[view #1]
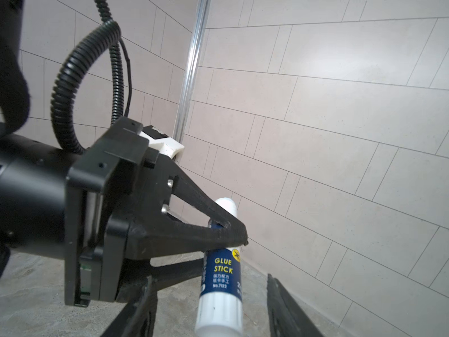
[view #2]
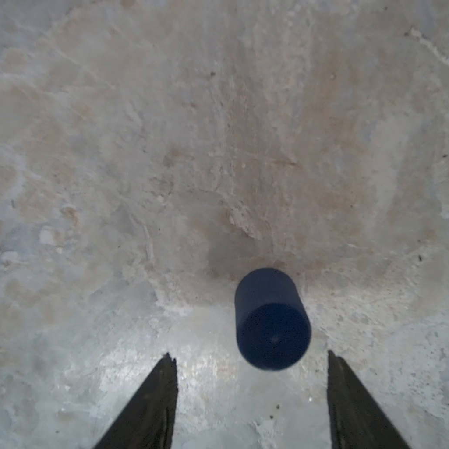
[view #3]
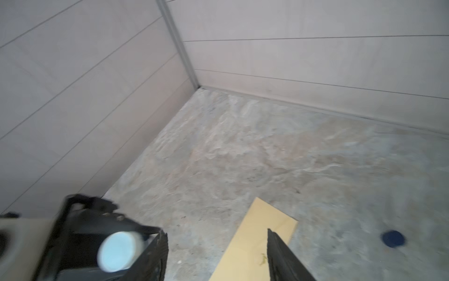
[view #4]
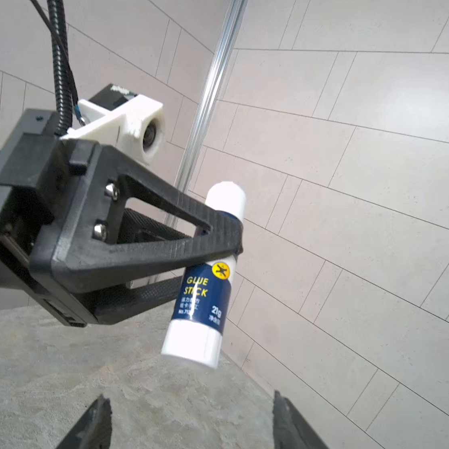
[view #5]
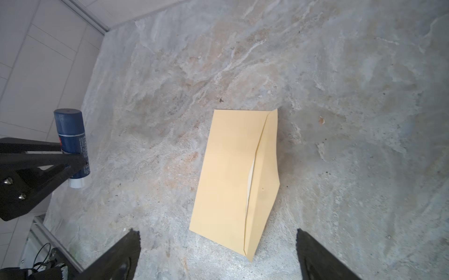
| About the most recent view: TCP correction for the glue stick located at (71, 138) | Left 17.2 centimeters / up 1.5 centimeters. |
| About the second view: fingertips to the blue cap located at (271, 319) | 1.9 centimeters. |
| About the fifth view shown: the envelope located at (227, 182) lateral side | Right. |
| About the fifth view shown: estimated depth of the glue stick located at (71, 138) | 19.1 centimeters. |
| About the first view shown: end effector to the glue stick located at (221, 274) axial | 1.6 centimeters. |
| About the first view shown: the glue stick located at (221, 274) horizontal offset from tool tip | Right 0.8 centimeters. |
